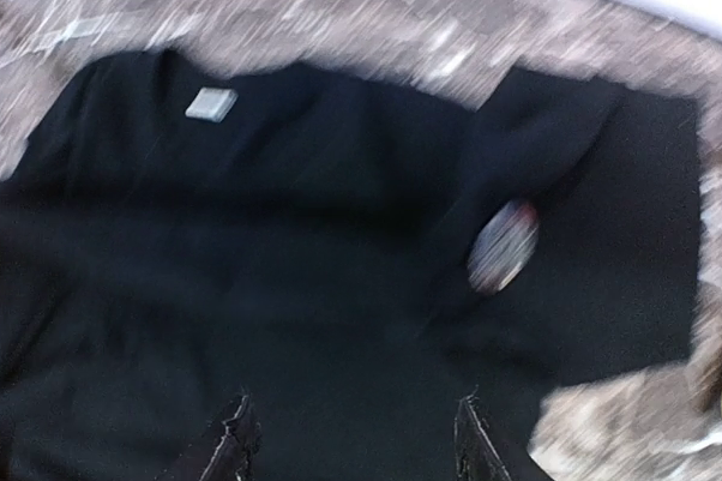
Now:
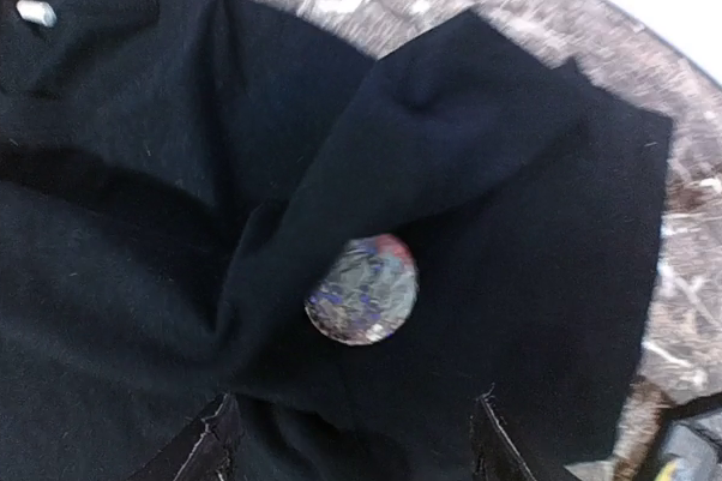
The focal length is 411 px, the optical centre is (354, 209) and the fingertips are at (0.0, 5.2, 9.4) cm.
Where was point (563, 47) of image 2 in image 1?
[604, 63]
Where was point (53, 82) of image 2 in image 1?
[252, 155]
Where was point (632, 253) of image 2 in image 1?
[678, 212]
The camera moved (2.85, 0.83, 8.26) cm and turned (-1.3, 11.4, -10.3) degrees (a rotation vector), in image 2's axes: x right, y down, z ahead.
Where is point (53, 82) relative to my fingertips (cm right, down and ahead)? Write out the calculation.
Match in image 1: (252, 155)
Lens distortion: too large to triangulate
Depth ≈ 14.5 cm
Right of the camera ≈ -13.6 cm
Down from the camera ≈ -5.8 cm
From the fingertips = (right, down, depth) − fingertips = (-13.6, -5.8, 14.5) − (0.0, 5.2, 9.4) = (-13.6, -11.0, 5.1) cm
Would the fingertips close on that exact spot? no
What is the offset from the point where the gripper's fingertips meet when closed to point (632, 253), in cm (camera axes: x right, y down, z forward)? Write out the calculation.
Match in image 1: (678, 212)
Lens distortion: too large to triangulate
Depth ≈ 17.2 cm
Right of the camera ≈ 13.9 cm
Down from the camera ≈ 2.2 cm
From the fingertips = (right, down, depth) − fingertips = (13.9, 2.2, 17.2) − (0.0, 5.2, 9.4) = (13.9, -3.0, 7.8) cm
Would the fingertips close on that exact spot? no
